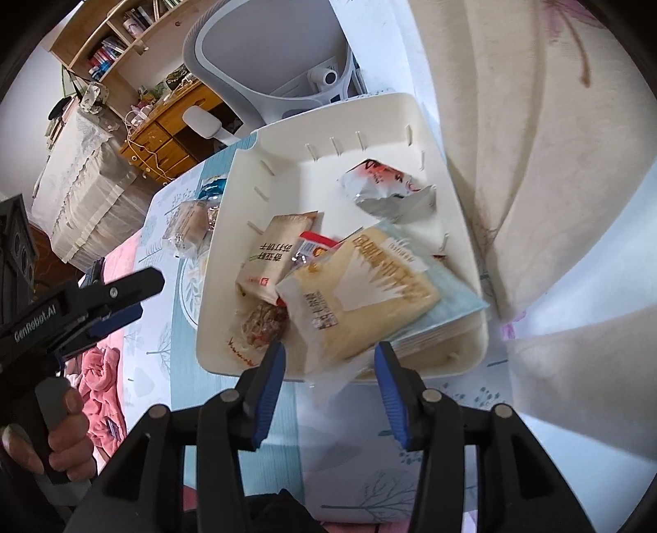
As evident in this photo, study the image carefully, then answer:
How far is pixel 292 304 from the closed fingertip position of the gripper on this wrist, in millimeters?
91

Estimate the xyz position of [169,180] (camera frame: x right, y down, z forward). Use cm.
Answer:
(-97.9, -62.4, 121.2)

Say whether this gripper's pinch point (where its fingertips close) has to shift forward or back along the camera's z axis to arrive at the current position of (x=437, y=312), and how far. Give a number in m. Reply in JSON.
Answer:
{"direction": "forward", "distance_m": 0.030}

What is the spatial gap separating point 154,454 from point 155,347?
409mm

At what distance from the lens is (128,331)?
1.313 ft

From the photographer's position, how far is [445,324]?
15.3cm

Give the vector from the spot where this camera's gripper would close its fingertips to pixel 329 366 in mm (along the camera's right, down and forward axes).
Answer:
(-2, 20, 35)

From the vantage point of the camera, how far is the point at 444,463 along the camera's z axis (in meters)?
0.047

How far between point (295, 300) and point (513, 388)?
0.753ft

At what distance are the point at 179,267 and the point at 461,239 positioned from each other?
429mm

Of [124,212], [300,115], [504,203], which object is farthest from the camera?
[124,212]

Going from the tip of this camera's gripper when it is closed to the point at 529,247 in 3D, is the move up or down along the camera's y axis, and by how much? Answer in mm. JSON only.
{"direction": "up", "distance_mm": 59}

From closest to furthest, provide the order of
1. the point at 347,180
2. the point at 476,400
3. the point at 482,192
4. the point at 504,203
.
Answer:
the point at 504,203 → the point at 482,192 → the point at 476,400 → the point at 347,180

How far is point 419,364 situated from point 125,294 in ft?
0.775

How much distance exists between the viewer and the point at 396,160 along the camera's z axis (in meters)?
0.308

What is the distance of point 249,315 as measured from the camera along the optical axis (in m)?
0.274

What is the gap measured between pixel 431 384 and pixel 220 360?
20.9cm

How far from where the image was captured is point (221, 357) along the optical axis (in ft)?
0.747

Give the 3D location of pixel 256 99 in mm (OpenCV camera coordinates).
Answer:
(-171, -425, 448)

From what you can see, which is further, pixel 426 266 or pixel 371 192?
pixel 371 192

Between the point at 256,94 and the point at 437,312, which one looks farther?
the point at 256,94

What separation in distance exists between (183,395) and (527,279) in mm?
432

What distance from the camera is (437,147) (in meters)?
0.191

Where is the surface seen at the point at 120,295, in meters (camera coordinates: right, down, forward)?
(-0.118, 0.007, 0.105)

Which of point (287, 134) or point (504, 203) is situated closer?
point (504, 203)

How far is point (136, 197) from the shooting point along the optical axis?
45.10 inches

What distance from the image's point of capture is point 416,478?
18.6 cm
